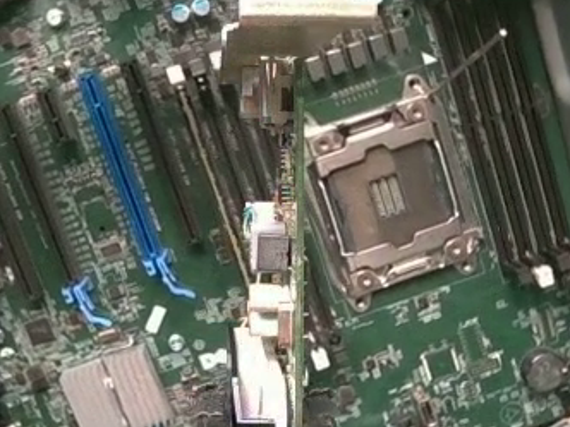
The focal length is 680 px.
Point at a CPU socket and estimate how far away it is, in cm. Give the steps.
Position in the image: (388, 180)
Opposite edges: (361, 114), (415, 277)
Size in the image = √((415 - 361)² + (277 - 114)²) = 172 px
Actual size ≈ 8.4 cm
Distance from the camera = focal length · actual size / size in the image = 680 · 8.4 / 172 = 33.2 cm
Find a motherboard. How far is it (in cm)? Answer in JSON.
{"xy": [110, 198], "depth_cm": 32.3}
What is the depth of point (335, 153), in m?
0.319
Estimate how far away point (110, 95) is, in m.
0.315
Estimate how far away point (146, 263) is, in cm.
31.5
